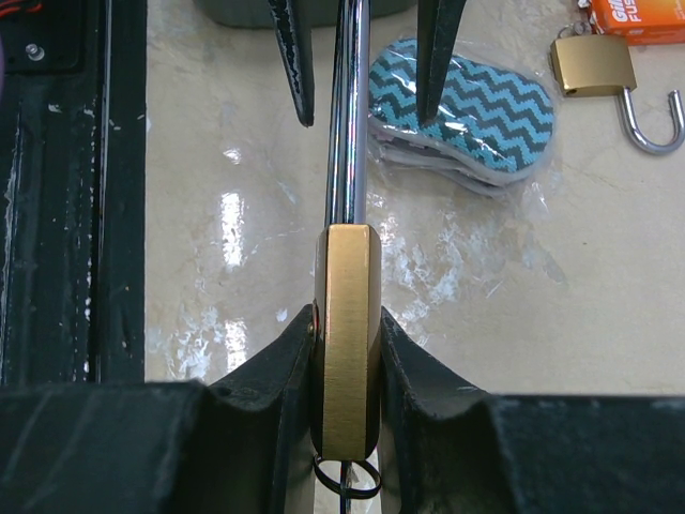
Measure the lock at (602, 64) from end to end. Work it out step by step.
Actual span ≈ 6.8 cm
Edges: (553, 68), (632, 63)
Span in pixels = √((632 − 553)² + (68 − 63)²) = 79 px
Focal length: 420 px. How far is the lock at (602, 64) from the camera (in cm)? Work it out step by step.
Distance from the camera = focal length × actual span / span in pixels = 420 × 6.8 / 79 = 36.2 cm
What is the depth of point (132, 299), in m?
0.333
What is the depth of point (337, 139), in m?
0.121
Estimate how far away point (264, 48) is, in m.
0.375
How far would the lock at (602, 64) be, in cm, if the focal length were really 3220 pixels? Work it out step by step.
Distance from the camera = focal length × actual span / span in pixels = 3220 × 6.8 / 79 = 277.2 cm
